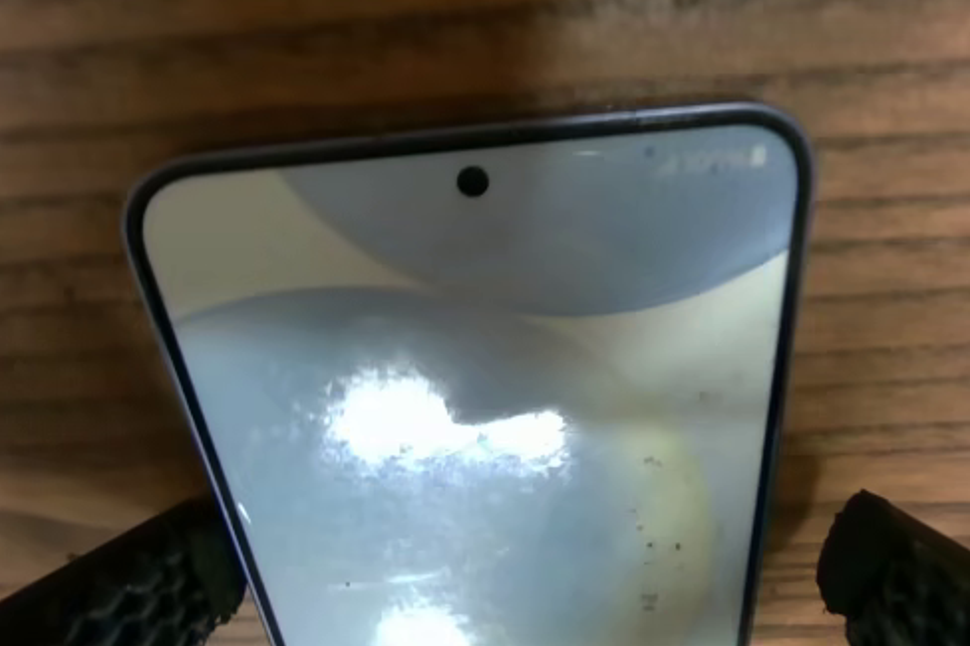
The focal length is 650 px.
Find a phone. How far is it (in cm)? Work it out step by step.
Position in the image: (472, 307)
Opposite edges: (179, 388), (783, 381)
Apparent span = sqrt((783 - 179)**2 + (388 - 381)**2) = 604 px
Real span ~ 7.8 cm
Distance = focal length * real span / apparent span = 650 * 7.8 / 604 = 8.4 cm
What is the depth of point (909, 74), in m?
0.076
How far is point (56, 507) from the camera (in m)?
0.091
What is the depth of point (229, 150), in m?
0.072
